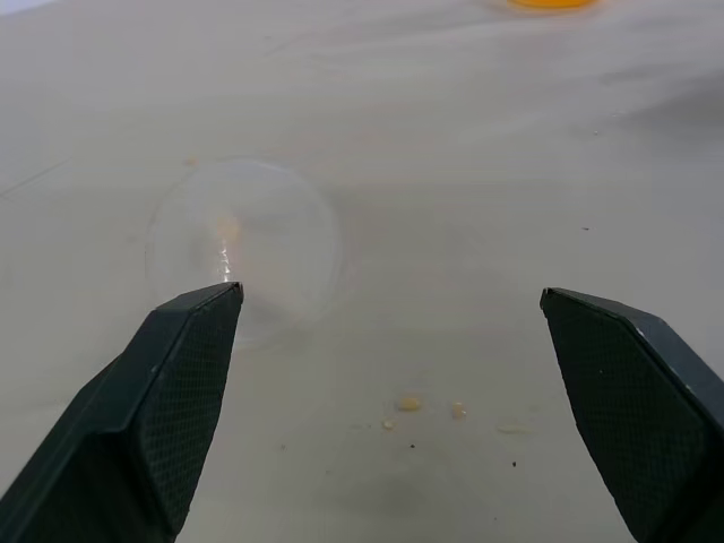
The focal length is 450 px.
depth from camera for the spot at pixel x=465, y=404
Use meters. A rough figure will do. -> 0.13
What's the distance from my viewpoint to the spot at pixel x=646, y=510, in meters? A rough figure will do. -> 0.07
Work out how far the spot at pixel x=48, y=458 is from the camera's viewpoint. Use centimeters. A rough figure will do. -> 5
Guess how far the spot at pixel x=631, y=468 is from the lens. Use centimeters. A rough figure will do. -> 7
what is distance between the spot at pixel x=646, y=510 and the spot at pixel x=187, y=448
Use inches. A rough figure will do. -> 3
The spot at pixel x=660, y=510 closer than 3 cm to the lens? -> nope
